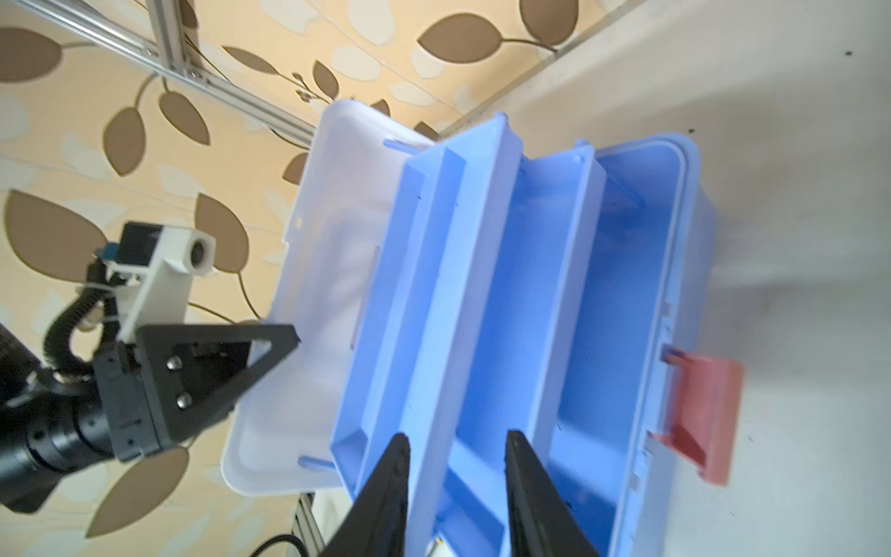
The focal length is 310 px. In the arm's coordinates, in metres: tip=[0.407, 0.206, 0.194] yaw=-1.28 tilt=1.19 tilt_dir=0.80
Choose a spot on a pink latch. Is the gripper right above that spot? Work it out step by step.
Pink latch: at (700, 426)
Going straight down, the gripper lands at: (672, 444)
Gap right in the image ~ 0.036 m
Gap up in the image ~ 0.007 m
Image right, in the arm's axes = (cos(yaw), sin(yaw)) = (cos(-1.28), sin(-1.28)) = (0.287, -0.958)
Image up, in the arm's axes = (-sin(yaw), cos(yaw)) = (0.958, 0.287)
Move = gap right * image right + gap up * image up = 0.036 * (0.287, -0.958) + 0.007 * (0.958, 0.287) = (0.017, -0.032) m
Goal = tip + move = (0.407, 0.206) + (0.017, -0.032) = (0.424, 0.174) m
Distance to move = sqrt(0.017**2 + (-0.032)**2) = 0.036 m
Lined up (within 0.02 m)? 0.036 >= 0.02, so no
